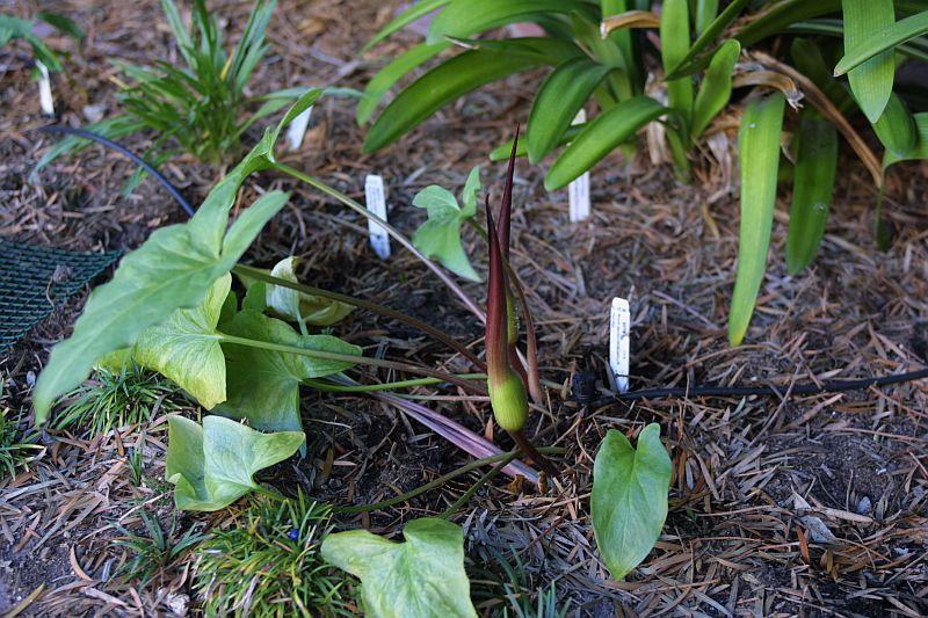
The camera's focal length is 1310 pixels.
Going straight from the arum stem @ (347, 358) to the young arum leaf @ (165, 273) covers twenty-one centimetres.
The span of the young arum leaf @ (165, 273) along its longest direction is twenty-nine centimetres.
